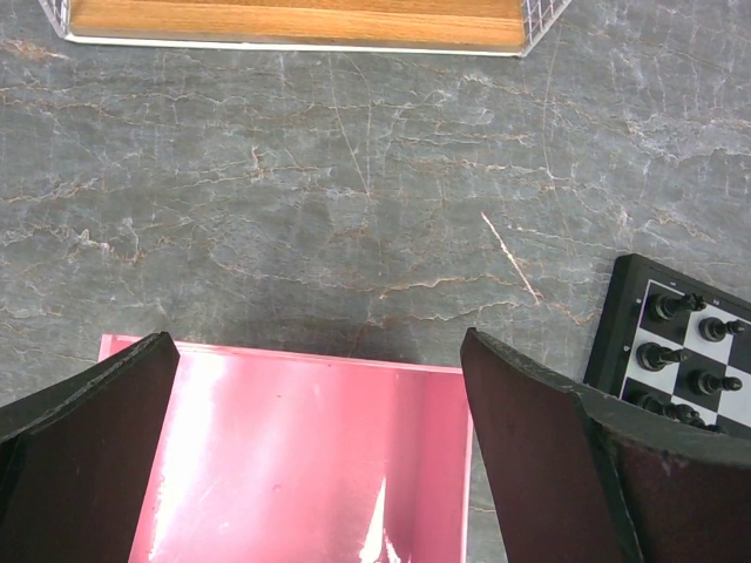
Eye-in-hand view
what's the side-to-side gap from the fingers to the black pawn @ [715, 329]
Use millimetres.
That's 246 mm right.

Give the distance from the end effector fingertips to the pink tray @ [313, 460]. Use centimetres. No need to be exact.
16 cm, roughly.

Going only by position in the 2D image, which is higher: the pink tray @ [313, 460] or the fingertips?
The fingertips are higher in the 2D image.

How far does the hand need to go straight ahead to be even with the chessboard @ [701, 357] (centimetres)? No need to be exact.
The chessboard @ [701, 357] is 8 cm ahead.

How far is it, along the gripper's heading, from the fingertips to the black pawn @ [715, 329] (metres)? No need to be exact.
0.09 m forward.

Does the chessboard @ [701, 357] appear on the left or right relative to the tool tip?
I'm going with right.

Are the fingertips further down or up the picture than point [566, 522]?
The fingertips are further up in the picture.

